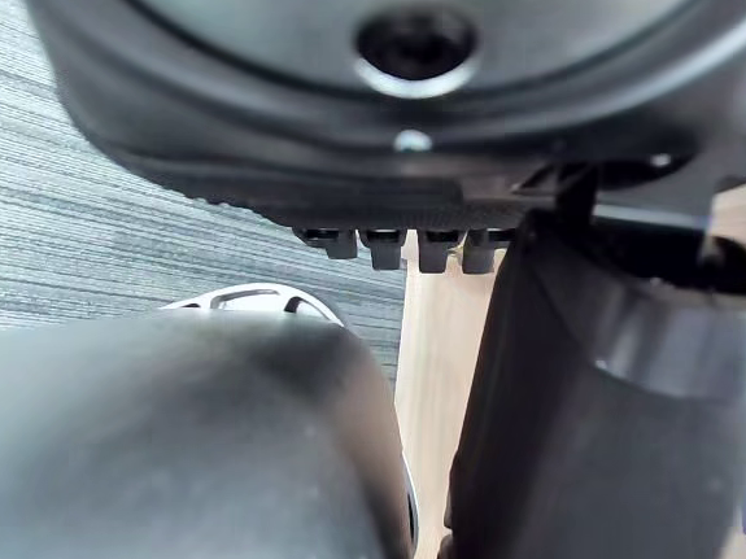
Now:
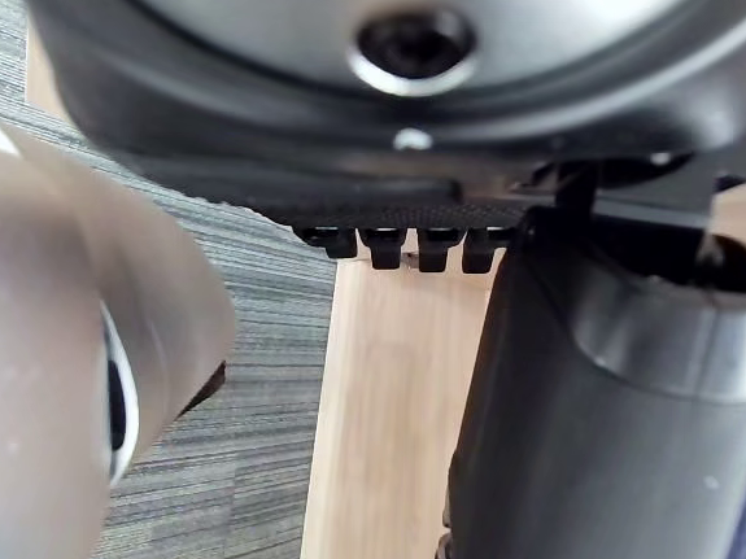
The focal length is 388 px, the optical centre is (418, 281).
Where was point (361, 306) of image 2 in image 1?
[431, 308]
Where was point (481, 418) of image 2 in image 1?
on the gripper
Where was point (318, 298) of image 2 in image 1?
[392, 301]
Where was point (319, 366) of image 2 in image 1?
[391, 365]
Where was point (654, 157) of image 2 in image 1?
on the gripper
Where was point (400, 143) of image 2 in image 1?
on the gripper
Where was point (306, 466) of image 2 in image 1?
hidden
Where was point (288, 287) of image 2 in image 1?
[366, 289]
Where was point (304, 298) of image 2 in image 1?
[379, 300]
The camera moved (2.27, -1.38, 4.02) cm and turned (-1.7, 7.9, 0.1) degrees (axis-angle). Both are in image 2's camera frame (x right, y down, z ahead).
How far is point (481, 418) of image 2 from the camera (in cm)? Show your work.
Match in image 1: it moves with the camera, so can't triangulate
Depth by eye ≈ 6.0 cm
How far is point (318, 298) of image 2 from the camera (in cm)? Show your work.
Match in image 1: (392, 301)
Lens distortion: small
Without the rotation = (392, 301) rotated by (1.7, -7.9, -0.1) degrees = (337, 290)
Disparity in x = 337 - 318 = 19 px
Pixels from centre = 337 - 418 = -81 px
Depth = (focal length · move right - pixels from centre · move ahead) / disparity = (388 · 2.27 - (-81) · 4.02) / 19 = (880.76 - (-325.62)) / 19 = 1206.38 / 19 = 63.5 cm
